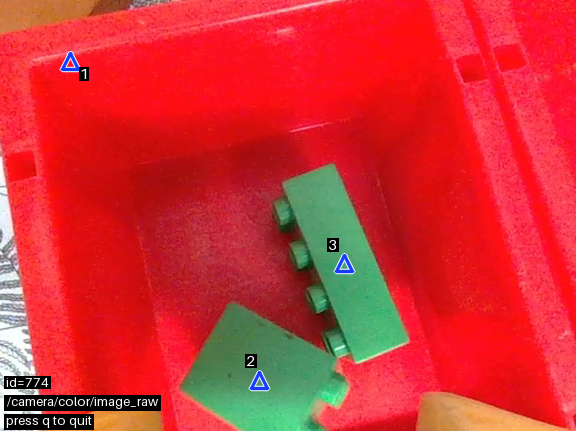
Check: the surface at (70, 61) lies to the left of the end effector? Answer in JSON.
{"value": true}
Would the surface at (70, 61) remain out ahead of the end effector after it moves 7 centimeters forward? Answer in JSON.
{"value": false}
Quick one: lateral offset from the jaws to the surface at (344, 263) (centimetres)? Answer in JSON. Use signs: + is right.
{"right_cm": 1.9}
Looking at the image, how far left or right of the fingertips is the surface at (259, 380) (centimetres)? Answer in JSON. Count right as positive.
{"right_cm": -0.9}
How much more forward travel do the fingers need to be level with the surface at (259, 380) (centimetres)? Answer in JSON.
{"value_cm": 4.4}
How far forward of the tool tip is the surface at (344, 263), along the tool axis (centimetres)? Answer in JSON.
{"value_cm": 6.7}
